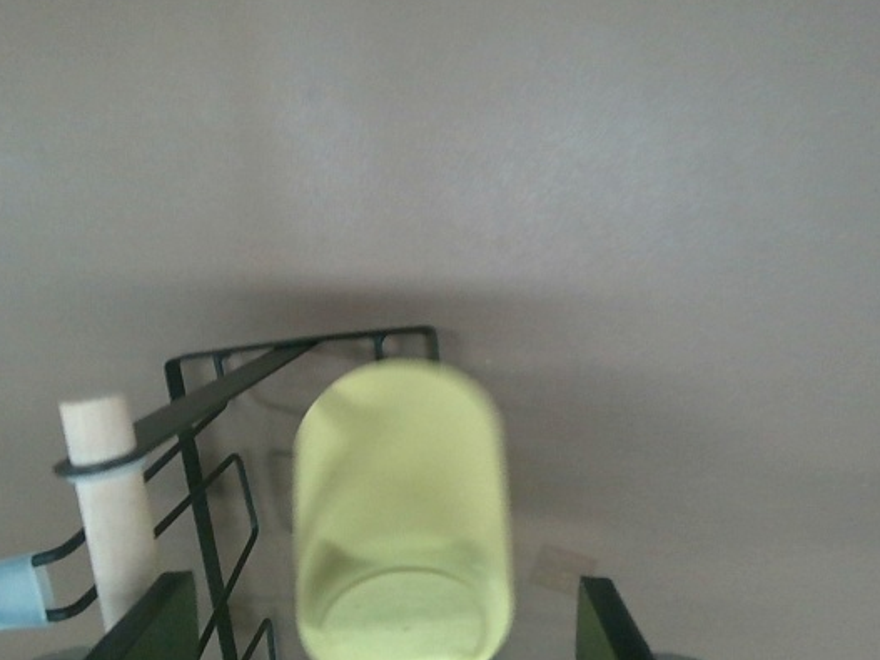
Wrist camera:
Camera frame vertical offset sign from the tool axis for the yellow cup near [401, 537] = up
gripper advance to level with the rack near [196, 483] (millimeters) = 158
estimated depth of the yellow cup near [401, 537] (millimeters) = 166
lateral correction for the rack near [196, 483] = left
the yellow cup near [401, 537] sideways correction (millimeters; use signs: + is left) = -2
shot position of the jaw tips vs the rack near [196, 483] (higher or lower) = lower
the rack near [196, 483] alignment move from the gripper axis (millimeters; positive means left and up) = [108, -23]
